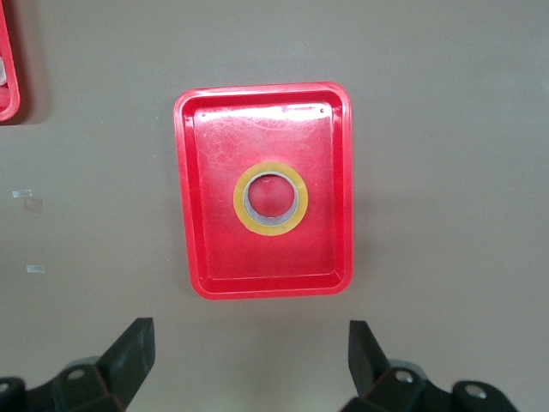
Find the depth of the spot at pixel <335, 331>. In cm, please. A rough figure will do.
59 cm

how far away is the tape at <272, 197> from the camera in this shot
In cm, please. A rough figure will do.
54 cm

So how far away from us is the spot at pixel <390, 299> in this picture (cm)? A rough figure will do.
58 cm

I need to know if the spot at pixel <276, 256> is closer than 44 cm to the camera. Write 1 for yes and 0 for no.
0

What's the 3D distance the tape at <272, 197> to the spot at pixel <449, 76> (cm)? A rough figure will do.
33 cm

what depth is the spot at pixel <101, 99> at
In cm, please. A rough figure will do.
51 cm

